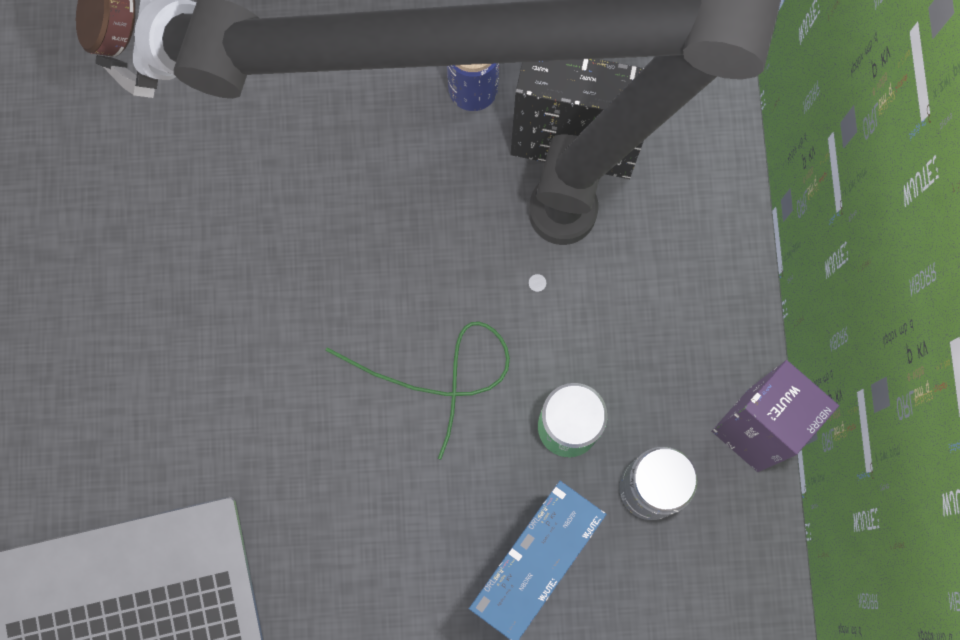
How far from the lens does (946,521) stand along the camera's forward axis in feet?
5.284

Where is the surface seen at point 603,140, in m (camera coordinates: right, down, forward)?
(0.123, -0.178, 1.329)

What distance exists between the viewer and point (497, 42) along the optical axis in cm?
110.6

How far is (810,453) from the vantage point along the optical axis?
2.231m

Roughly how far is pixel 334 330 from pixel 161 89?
1.267 ft

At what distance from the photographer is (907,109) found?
166.9cm

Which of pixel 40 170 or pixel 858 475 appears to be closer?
pixel 40 170

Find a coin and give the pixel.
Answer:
(537, 283)

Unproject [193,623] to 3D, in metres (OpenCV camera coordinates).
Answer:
(-0.333, 0.353, 1.554)

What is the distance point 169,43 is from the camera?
1.262m

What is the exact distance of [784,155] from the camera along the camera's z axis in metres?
2.298

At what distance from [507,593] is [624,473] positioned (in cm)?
26.2

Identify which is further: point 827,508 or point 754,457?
point 827,508

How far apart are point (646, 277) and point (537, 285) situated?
5.33 inches

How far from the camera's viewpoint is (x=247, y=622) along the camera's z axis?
5.102ft

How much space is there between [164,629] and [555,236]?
0.655 meters

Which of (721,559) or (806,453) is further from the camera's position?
(806,453)

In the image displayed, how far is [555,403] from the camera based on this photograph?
151.0 cm
